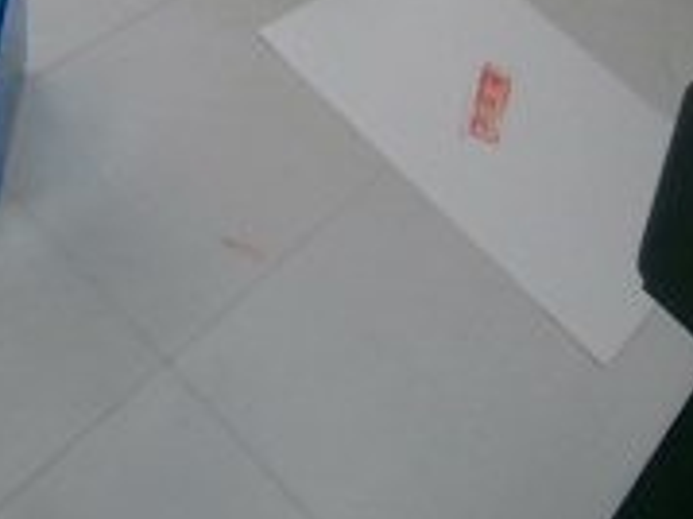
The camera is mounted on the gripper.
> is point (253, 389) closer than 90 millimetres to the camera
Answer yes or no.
no
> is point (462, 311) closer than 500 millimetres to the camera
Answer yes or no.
yes
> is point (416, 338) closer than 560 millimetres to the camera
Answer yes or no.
yes
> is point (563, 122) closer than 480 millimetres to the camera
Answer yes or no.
yes
